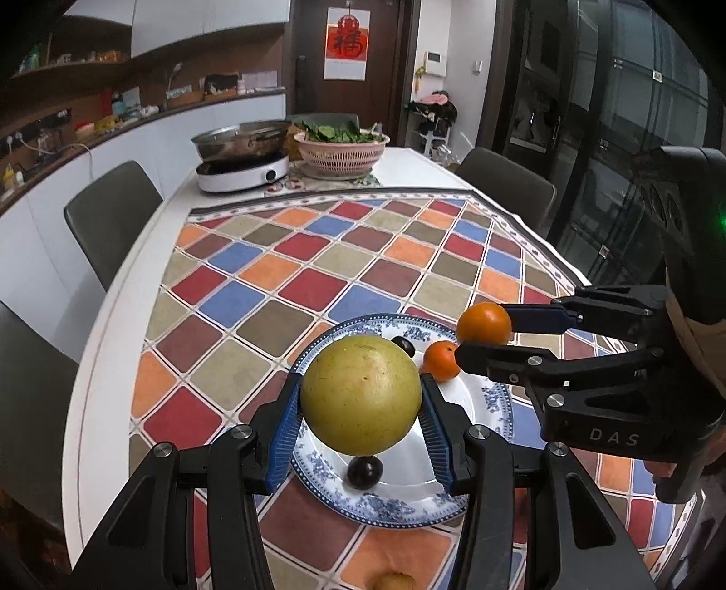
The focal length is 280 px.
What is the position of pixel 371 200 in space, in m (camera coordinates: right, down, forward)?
(0.025, -0.234, 0.571)

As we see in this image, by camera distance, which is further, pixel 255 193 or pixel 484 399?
pixel 255 193

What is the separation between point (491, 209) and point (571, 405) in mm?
658

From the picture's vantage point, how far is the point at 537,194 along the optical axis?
1.944ft

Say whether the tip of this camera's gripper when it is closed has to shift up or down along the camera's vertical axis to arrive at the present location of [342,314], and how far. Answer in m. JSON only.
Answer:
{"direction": "up", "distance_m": 0.028}

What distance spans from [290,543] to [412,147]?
239.4 cm

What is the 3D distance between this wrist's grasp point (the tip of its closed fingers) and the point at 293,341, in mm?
178

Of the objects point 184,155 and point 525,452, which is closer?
point 525,452

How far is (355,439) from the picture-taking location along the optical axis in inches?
3.38

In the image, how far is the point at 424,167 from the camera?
0.819 meters

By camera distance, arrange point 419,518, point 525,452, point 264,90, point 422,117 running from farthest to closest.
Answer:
1. point 422,117
2. point 264,90
3. point 419,518
4. point 525,452

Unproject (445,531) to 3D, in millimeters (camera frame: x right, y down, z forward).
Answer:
(69, 179, 164)

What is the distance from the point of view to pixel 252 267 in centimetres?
38.0

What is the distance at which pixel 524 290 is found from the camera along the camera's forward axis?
0.389m

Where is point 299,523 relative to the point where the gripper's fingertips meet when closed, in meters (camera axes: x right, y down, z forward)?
(-0.047, 0.132, 0.036)

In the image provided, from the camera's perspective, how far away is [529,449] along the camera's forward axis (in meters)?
0.068

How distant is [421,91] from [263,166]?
1.939 metres

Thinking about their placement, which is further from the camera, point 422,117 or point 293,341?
point 422,117

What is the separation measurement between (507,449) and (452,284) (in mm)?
338

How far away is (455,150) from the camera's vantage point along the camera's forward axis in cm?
178.4

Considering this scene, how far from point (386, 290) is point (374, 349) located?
0.269 metres

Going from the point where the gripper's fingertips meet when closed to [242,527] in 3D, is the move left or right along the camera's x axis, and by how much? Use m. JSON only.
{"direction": "left", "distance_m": 0.025}

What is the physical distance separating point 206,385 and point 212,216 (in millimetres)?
396

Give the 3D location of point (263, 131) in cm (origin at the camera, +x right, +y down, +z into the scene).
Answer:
(-20.5, -37.9, 48.4)

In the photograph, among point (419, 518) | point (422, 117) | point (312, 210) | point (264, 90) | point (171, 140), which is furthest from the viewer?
point (422, 117)

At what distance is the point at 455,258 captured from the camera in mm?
431

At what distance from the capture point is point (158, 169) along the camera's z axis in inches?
49.91
